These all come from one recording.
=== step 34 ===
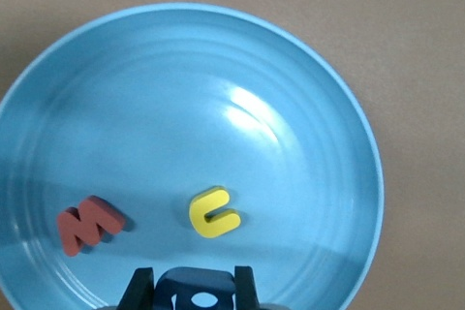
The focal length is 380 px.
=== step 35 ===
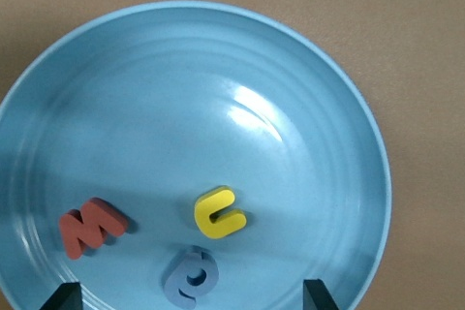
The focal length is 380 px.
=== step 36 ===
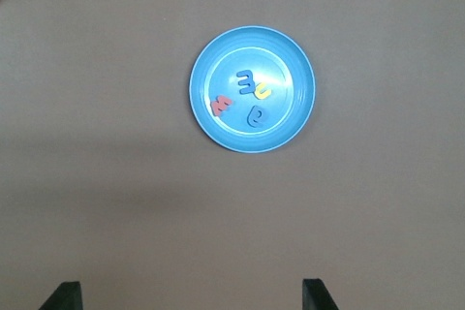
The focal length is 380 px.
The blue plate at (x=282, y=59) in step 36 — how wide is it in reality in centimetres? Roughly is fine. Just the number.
20
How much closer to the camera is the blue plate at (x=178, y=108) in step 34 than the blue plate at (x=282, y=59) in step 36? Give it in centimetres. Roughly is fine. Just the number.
41
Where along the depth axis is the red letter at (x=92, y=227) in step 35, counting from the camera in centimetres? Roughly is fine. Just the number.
19
